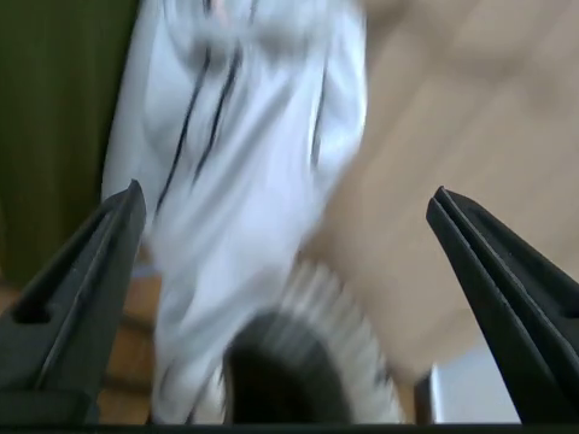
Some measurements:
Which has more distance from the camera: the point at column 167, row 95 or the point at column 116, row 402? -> The point at column 116, row 402
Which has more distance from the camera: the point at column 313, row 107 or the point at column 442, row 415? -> The point at column 442, row 415
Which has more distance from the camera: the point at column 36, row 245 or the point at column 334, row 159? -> The point at column 36, row 245
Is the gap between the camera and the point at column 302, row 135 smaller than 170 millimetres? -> No
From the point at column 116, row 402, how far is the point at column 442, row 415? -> 860 millimetres
